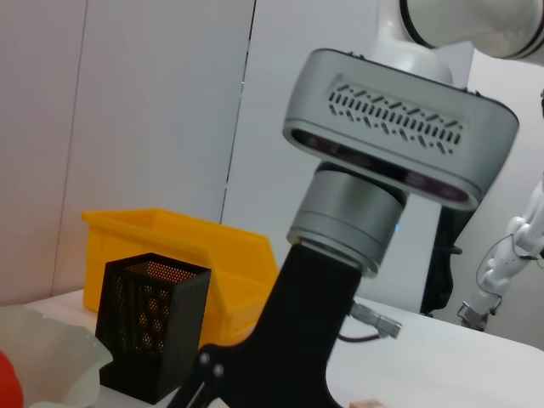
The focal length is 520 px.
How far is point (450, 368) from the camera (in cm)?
65.3
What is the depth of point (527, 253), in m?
1.835
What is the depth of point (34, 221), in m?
0.629
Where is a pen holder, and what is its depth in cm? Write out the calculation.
Location: (151, 337)
Endpoints: (97, 319), (199, 337)
Span in pixels = sqrt((199 - 97)^2 + (337 - 319)^2) = 104 px
Physical span ≈ 9.7 cm
Distance from the camera = focal length * physical span / span in pixels = 520 * 9.7 / 104 = 48.5 cm
